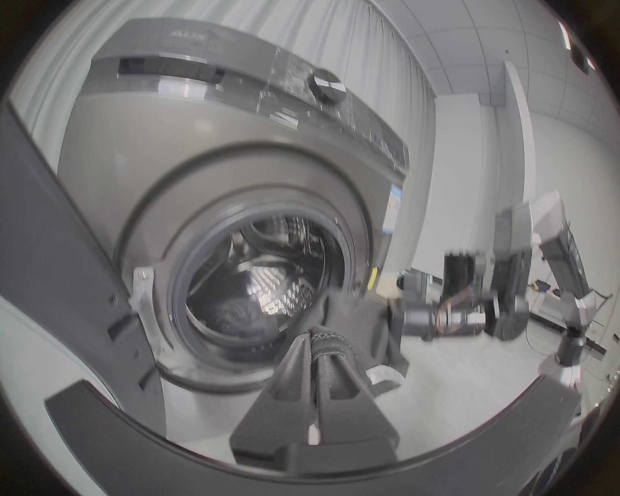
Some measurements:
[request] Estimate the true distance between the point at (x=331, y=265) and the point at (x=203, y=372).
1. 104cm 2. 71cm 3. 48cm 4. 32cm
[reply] 4
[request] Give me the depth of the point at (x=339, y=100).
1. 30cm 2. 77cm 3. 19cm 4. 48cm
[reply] 3
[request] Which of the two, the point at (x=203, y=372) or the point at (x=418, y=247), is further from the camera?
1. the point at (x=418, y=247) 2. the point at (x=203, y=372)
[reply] 1
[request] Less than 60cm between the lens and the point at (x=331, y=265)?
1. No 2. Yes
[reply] 2
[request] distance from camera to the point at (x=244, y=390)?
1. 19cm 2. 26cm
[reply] 2
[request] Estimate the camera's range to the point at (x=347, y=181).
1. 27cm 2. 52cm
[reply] 1
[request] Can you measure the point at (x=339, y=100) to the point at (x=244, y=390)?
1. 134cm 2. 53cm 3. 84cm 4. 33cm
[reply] 2
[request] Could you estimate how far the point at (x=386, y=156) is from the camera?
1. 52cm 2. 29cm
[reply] 2
